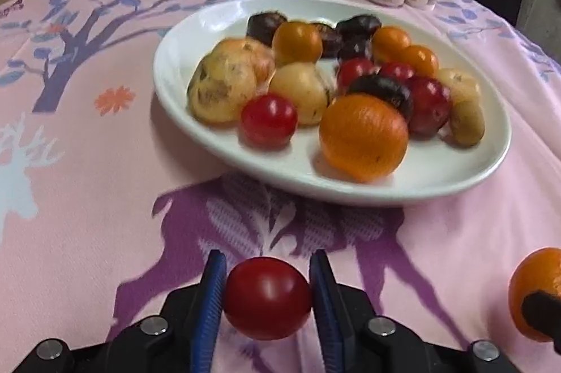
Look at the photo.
Q: If the orange at pixel column 363, row 136 started tipping sideways toward the smooth red tomato at pixel column 266, row 294, which side of the orange at pixel column 363, row 136, left or right as the camera sees it, would need a brace?
A) right
B) left
A: B
Q: From the camera's view, which of the two is not the leftmost: the orange at pixel column 363, row 136 or the smooth red tomato at pixel column 266, row 294?
A) the orange
B) the smooth red tomato
A: A
Q: If I flick the white plate at pixel column 433, row 169 sideways toward whichever left-or-right border of the image is closest, does it go right or left?
A) right
B) left
A: A
Q: Of two statements, 'the white plate at pixel column 433, row 169 is left of the centre' and 'the white plate at pixel column 433, row 169 is right of the centre', which is false, the first or the second?
A) the second
B) the first
A: B
